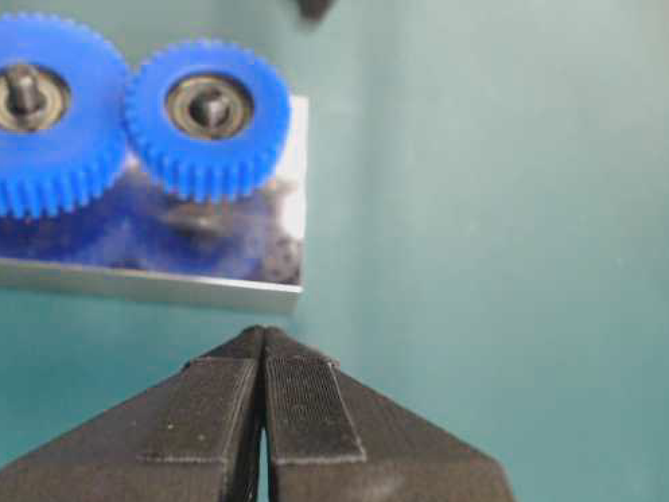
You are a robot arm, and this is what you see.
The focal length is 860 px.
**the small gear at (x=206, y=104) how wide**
6cm

